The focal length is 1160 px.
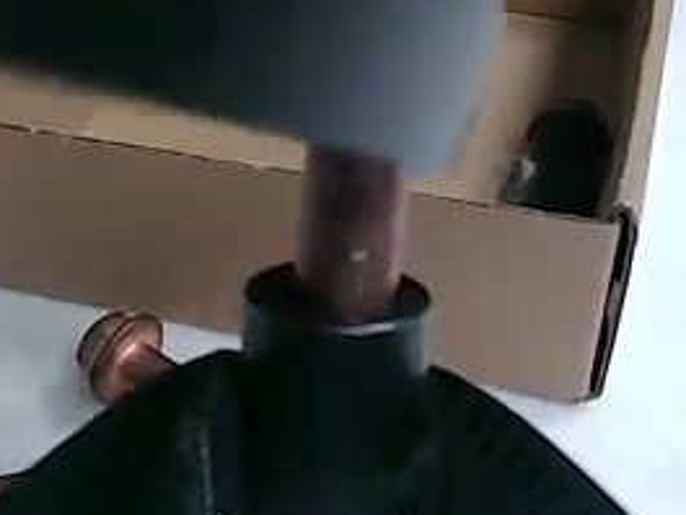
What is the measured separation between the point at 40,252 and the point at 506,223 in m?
0.11

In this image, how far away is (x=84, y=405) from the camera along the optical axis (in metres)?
0.25

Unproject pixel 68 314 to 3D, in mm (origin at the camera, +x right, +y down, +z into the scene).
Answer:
(-62, 13, 265)

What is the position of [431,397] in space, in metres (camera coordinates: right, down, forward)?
(0.010, 0.015, 0.129)

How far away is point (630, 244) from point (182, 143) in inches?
5.16

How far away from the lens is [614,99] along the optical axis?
314mm

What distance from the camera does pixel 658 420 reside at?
241 millimetres

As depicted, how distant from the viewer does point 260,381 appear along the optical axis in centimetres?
12.6

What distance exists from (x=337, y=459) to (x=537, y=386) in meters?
0.13

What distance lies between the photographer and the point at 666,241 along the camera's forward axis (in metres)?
0.28

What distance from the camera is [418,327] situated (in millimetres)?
125

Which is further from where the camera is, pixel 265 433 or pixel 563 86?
pixel 563 86

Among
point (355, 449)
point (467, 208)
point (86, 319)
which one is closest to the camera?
point (355, 449)

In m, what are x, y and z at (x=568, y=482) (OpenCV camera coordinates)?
(0.021, 0.021, 0.112)

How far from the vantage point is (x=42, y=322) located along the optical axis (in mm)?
262

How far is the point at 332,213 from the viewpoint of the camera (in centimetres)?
12.0

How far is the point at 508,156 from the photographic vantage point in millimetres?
302

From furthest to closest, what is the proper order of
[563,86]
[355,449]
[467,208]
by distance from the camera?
[563,86] → [467,208] → [355,449]

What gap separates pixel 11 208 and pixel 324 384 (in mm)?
161

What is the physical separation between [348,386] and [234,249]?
136 millimetres

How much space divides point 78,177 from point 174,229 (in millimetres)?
23

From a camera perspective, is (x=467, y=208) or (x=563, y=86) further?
(x=563, y=86)

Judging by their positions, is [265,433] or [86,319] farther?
[86,319]
